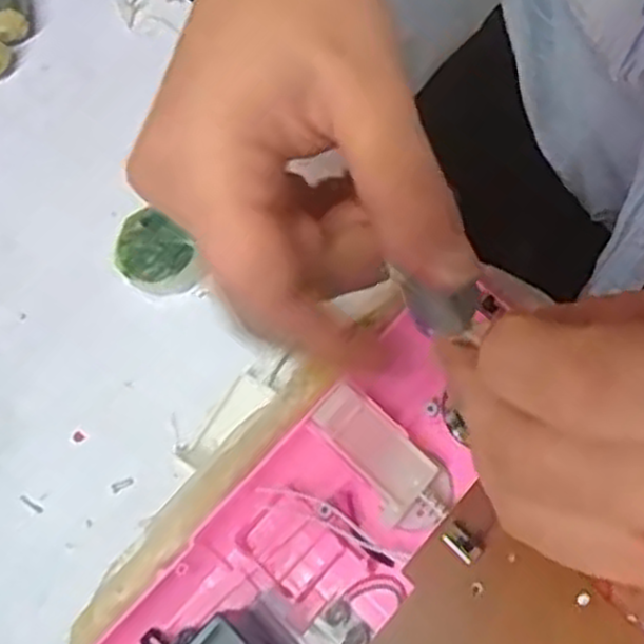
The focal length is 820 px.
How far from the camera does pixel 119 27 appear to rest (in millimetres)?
385

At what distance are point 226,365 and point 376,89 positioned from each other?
0.16m

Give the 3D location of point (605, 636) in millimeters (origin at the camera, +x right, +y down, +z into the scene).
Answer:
(84, 90, 248)

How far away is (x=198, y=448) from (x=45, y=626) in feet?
0.23

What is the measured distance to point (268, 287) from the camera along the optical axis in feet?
0.66

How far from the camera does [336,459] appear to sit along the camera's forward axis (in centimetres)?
28.5

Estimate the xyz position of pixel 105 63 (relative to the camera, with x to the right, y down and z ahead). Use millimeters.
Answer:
(-97, -120, 382)

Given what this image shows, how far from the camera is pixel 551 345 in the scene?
15.8cm

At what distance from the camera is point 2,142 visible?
37.6 cm

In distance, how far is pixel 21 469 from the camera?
1.087 ft

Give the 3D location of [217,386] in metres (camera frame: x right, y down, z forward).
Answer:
(-0.036, 0.021, 0.328)

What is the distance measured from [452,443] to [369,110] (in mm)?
127

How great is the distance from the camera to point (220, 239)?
0.20 m

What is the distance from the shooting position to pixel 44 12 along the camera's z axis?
392mm

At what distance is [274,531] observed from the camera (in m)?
0.28

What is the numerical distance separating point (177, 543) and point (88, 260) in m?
0.13
